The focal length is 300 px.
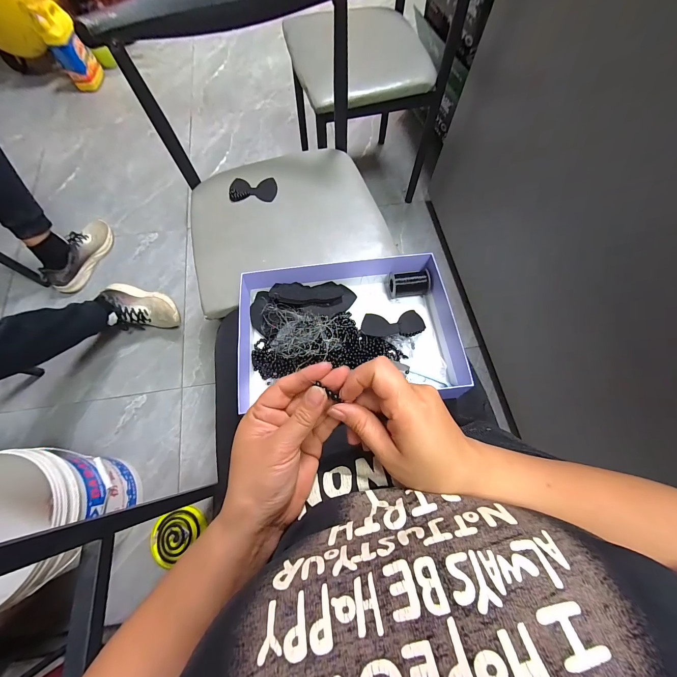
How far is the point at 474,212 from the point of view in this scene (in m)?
0.942

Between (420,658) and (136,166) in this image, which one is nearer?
(420,658)

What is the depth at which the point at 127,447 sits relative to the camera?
2.827 ft

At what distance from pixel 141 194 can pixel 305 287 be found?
112.6 centimetres

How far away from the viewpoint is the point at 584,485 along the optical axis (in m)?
0.221

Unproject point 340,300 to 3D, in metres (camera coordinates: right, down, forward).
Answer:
(0.003, -0.061, 0.476)

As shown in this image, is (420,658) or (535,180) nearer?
(420,658)

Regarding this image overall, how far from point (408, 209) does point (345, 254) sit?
0.697m

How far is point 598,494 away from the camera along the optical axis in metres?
0.218

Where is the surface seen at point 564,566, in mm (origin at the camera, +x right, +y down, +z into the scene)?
(113, 114, 151)

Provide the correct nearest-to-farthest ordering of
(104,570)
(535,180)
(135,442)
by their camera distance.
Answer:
(104,570)
(535,180)
(135,442)

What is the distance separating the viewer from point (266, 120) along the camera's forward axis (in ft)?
4.310

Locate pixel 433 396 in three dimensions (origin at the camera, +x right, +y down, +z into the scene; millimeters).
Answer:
(68, 41, 215)

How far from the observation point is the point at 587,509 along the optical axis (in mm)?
214

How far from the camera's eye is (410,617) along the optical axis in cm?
14.9

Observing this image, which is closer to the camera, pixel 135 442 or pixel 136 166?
pixel 135 442

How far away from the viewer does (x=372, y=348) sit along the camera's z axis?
447 millimetres

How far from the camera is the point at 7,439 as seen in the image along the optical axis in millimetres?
847

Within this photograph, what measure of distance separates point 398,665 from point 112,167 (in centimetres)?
170.8

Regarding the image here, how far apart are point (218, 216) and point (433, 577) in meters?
0.652

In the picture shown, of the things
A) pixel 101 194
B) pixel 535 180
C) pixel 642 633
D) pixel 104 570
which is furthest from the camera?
pixel 101 194

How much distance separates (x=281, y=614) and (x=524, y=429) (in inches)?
32.68

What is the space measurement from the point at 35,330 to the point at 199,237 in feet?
1.367
